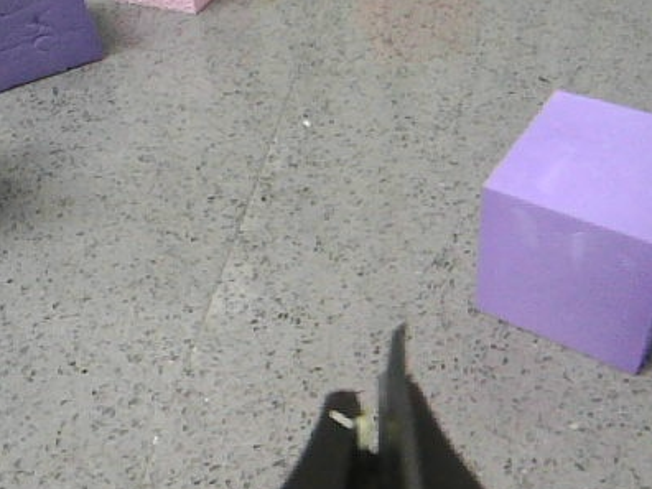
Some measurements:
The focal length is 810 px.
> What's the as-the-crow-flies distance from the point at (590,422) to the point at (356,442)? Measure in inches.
around 7.1 in
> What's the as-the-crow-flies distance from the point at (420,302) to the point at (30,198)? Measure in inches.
around 7.0 in
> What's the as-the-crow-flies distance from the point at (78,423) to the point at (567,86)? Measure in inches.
around 10.4 in
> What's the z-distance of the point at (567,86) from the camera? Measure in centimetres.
around 38.6 cm
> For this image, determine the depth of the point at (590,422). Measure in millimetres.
around 256 mm
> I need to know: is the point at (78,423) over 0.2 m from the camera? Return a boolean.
true
